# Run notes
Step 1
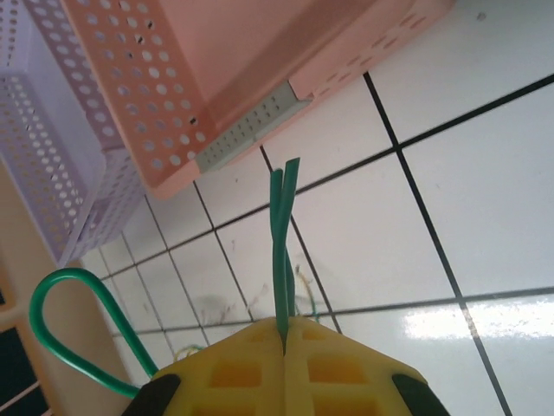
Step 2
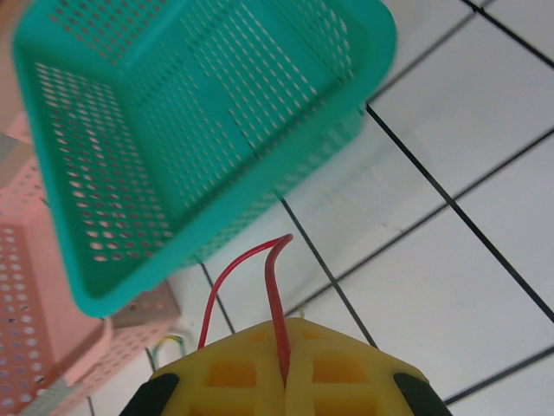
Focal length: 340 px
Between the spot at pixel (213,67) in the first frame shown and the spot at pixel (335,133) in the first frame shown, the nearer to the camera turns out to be the spot at pixel (335,133) in the first frame shown.
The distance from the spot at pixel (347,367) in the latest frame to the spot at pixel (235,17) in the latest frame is 0.371 m.
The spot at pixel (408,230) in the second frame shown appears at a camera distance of 0.241 m.
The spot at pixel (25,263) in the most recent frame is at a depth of 0.444 m.
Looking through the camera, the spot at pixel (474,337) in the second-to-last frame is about 0.207 m away.
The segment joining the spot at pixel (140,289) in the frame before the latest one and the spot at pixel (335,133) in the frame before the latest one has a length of 0.383 m.
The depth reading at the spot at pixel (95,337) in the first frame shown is 0.667 m.
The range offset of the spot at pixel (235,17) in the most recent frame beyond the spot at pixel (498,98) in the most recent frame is 0.124 m.
